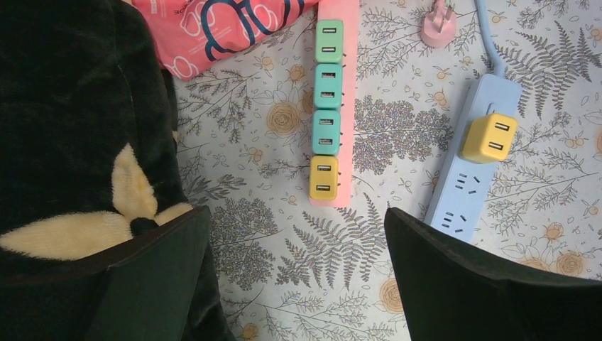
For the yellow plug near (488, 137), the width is 3.8cm.
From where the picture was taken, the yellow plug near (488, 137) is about 26.7cm away.
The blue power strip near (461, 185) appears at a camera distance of 31.2cm.
